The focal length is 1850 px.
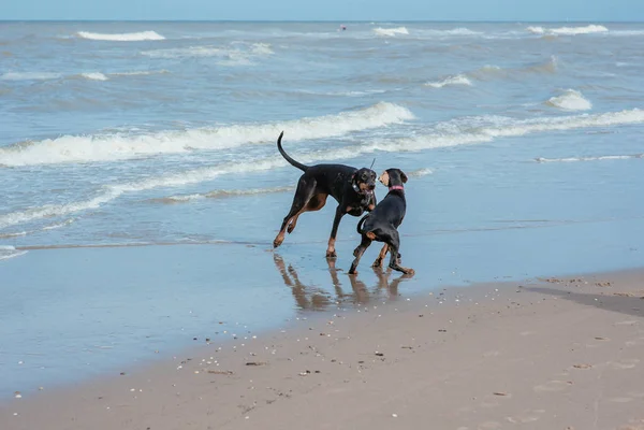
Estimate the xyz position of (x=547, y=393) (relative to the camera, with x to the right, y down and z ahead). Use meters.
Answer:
(1.14, 0.90, 9.35)

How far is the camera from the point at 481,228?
1887 centimetres

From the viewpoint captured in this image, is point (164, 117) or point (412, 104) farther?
point (412, 104)

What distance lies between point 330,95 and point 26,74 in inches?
431

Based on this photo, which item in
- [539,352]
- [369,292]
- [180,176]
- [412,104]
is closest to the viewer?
[539,352]

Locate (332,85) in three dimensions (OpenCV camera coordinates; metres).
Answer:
(0.30, -3.79, 54.26)

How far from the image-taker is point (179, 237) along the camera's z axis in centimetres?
1818

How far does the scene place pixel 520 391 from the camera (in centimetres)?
940

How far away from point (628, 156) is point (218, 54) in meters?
49.6

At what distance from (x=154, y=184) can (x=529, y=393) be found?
1484 centimetres

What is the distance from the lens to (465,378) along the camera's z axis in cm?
985

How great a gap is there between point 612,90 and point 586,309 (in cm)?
4072

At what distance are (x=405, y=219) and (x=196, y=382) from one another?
9.95 meters

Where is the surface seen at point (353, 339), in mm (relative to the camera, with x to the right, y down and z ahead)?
(198, 776, 11580)

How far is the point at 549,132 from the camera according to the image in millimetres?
35267

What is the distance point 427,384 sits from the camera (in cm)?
973

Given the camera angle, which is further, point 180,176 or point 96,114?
point 96,114

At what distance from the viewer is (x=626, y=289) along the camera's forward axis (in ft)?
45.9

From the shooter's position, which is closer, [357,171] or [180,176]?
[357,171]

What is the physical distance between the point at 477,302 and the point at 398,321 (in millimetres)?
1100

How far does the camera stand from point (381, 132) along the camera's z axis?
35.0 meters

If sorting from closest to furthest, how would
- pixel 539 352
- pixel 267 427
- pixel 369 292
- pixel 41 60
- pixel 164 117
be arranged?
pixel 267 427 < pixel 539 352 < pixel 369 292 < pixel 164 117 < pixel 41 60

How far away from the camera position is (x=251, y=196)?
2249cm
